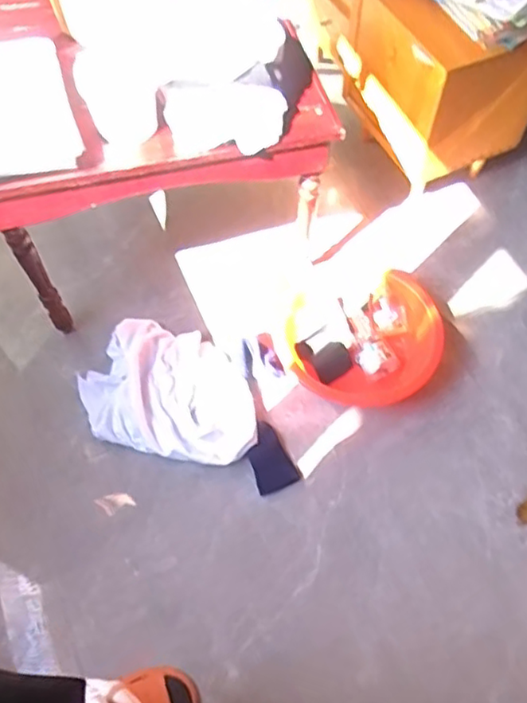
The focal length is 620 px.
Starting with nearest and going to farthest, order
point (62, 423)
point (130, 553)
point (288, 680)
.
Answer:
point (288, 680) → point (130, 553) → point (62, 423)

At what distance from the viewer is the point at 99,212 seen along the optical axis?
1.517m

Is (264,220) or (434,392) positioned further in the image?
(264,220)

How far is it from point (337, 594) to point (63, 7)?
121.8cm

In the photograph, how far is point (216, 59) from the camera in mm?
1384

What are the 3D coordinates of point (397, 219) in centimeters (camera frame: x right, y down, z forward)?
(36.4, -35.8, 165.4)

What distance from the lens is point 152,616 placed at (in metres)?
1.187

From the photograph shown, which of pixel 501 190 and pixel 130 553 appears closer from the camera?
pixel 130 553

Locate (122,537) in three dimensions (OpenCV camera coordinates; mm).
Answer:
(-281, 373, 1261)

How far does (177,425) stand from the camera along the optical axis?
1.326 metres

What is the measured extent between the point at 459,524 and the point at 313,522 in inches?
12.18

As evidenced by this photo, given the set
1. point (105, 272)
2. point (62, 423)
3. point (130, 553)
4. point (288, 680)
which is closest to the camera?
point (288, 680)

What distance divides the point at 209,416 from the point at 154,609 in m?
0.395

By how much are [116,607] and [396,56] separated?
133.9cm

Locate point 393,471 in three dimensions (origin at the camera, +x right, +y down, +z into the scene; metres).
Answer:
(0.285, 0.263, 1.335)

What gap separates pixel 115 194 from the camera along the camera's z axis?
1.148 meters

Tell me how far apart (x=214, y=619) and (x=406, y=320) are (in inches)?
30.02

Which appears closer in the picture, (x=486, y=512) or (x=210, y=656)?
(x=210, y=656)

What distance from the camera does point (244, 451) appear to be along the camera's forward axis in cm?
132.3

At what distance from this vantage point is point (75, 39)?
1217mm

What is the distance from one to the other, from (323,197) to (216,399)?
33.09 inches

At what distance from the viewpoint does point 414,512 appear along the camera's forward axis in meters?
1.289

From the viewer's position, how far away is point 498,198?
1700 mm
